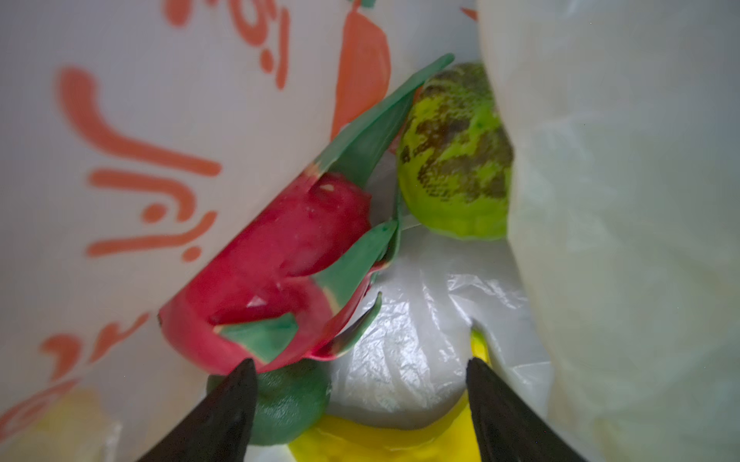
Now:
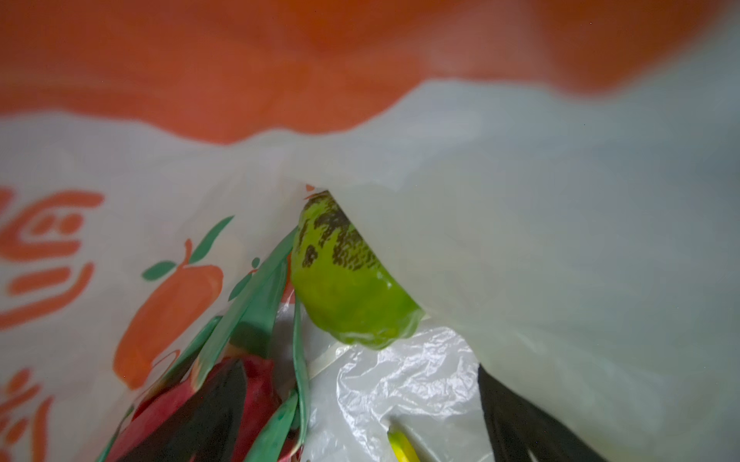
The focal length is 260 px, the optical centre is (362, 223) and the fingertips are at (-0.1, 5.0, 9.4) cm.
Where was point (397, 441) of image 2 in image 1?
[478, 337]
